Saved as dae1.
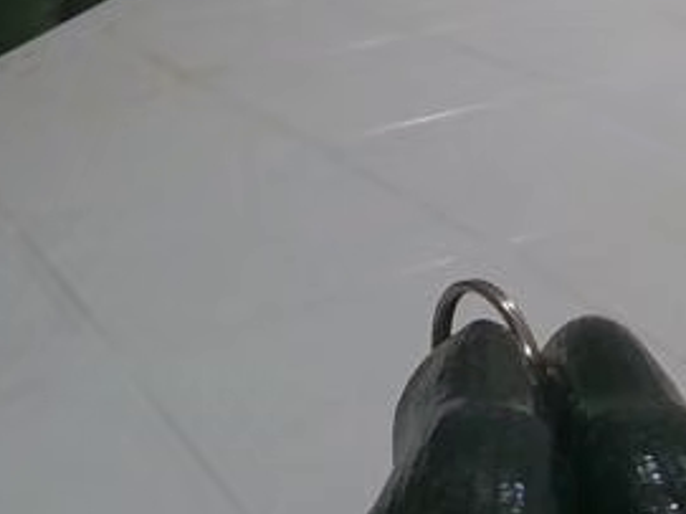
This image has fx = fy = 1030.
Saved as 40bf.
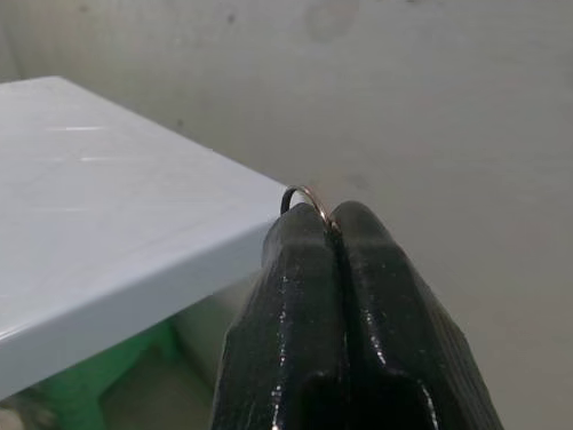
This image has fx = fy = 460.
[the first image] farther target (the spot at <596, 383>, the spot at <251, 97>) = the spot at <251, 97>
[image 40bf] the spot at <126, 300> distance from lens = 29 centimetres
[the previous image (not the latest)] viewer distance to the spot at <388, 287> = 29 centimetres
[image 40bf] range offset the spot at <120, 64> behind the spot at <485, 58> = 54 centimetres
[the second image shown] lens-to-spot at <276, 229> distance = 9 centimetres
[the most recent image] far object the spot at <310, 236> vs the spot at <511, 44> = the spot at <511, 44>
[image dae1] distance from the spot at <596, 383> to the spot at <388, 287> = 21 centimetres
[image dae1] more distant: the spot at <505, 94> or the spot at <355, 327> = the spot at <505, 94>
